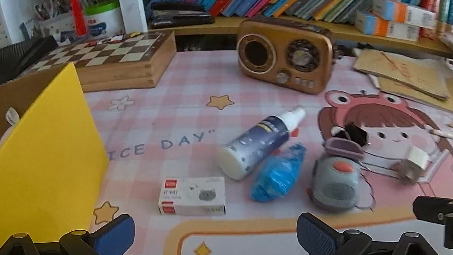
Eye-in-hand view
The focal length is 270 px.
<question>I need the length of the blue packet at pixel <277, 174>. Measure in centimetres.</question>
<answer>around 6.1 cm</answer>
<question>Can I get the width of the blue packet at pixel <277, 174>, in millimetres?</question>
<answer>around 31 mm</answer>
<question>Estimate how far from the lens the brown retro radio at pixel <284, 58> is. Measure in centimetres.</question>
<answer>around 33.5 cm</answer>
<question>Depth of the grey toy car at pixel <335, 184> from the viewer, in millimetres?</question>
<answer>around 196 mm</answer>
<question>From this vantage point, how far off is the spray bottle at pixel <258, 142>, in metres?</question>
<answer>around 0.239 m</answer>
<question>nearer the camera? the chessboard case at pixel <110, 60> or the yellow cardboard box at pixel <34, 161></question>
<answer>the yellow cardboard box</answer>
